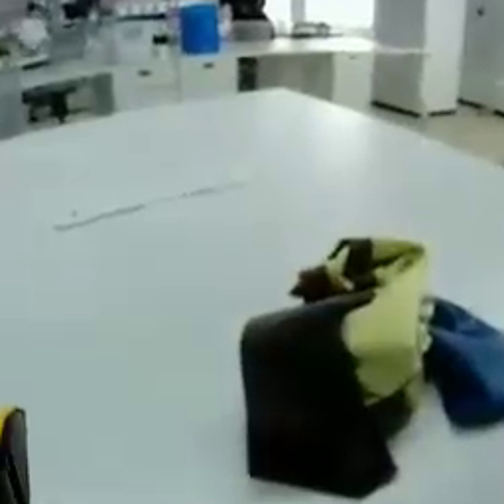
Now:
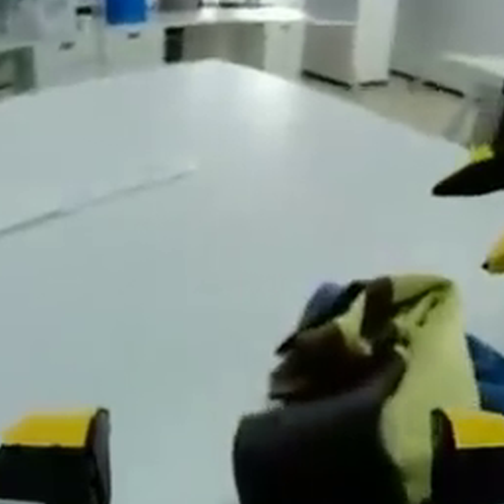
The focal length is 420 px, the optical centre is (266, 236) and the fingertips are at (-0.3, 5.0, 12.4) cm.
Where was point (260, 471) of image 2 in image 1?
[253, 358]
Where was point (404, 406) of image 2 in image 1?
[362, 318]
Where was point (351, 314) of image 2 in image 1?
[336, 259]
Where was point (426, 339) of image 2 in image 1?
[393, 283]
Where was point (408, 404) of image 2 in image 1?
[368, 315]
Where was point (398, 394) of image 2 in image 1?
[359, 311]
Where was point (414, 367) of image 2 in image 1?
[378, 298]
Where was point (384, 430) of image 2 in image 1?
[344, 330]
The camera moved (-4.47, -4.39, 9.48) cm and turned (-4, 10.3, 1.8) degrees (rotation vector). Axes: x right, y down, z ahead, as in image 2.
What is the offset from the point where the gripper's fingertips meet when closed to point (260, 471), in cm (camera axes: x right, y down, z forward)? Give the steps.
Match in image 1: (253, 358)
Lens distortion: too large to triangulate
Estimated depth ≈ 14.5 cm
Right of the camera ≈ -0.2 cm
Down from the camera ≈ 9.2 cm
Offset = (right, down, depth) − fingertips = (-0.2, 9.2, 14.5) − (-0.3, 5.0, 12.4) = (0.1, 4.2, 2.1) cm
Would closing now pinch that exact spot? no
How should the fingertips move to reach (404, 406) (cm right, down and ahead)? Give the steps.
Match in image 1: (362, 318)
Lens distortion: too large to triangulate
Estimated depth ≈ 16.5 cm
Right of the camera ≈ 6.0 cm
Down from the camera ≈ 7.4 cm
Offset = (right, down, depth) − fingertips = (6.0, 7.4, 16.5) − (-0.3, 5.0, 12.4) = (6.3, 2.4, 4.1) cm
Would closing now pinch that exact spot? no
